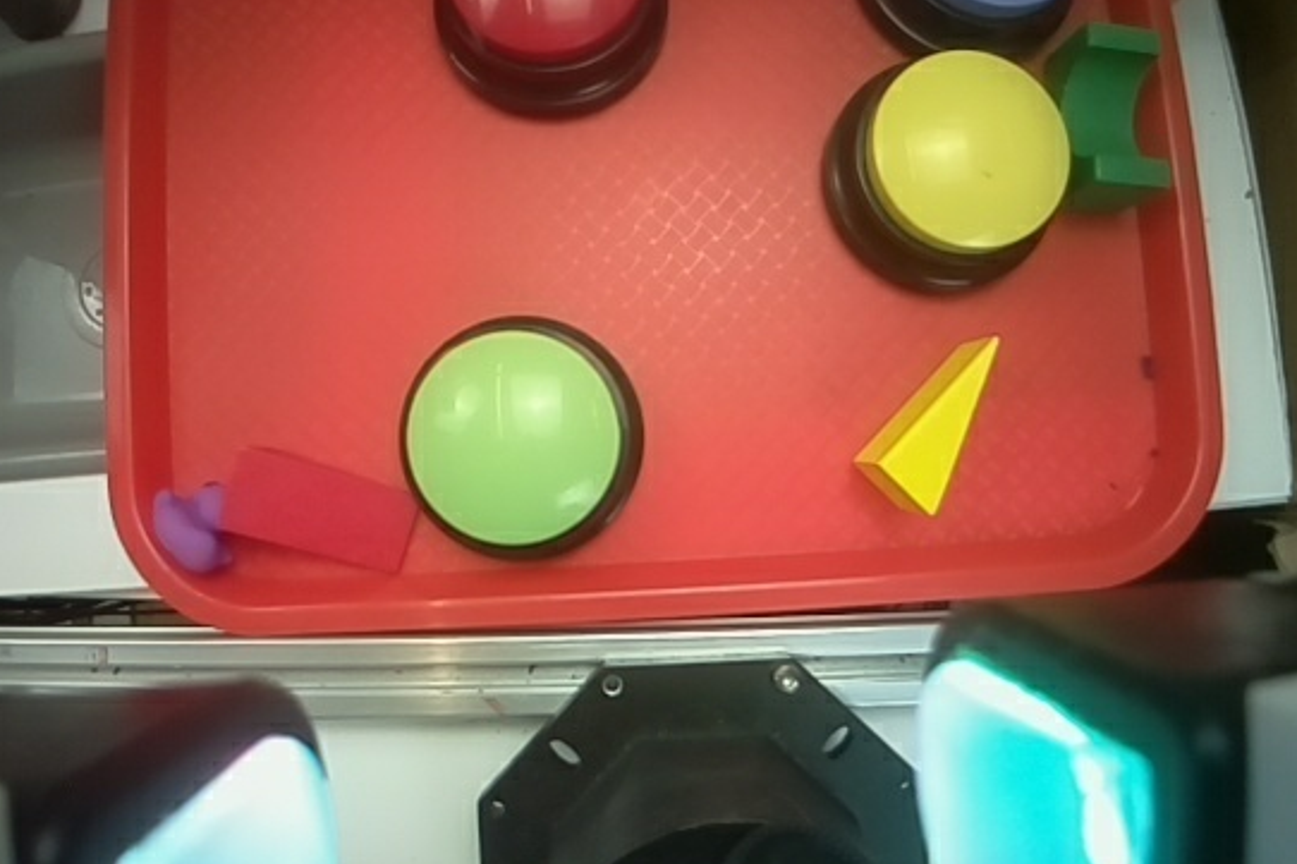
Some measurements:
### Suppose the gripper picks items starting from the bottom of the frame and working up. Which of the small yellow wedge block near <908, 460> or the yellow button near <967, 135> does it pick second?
The yellow button.

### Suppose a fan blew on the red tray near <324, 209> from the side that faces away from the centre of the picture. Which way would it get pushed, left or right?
Right.

